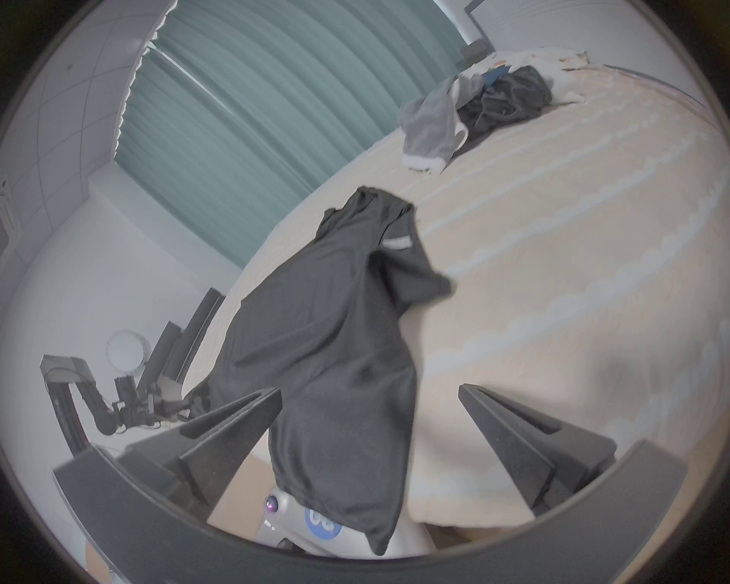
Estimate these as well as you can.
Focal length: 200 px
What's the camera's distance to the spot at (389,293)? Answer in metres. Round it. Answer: 0.17 m.
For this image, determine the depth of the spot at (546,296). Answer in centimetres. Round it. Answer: 10 cm.
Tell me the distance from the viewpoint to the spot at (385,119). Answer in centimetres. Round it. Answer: 115 cm.
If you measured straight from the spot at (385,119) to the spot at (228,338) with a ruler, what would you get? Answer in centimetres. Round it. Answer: 164 cm.
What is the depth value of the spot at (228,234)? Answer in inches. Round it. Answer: 79 in.
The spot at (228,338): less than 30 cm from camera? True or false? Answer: False.
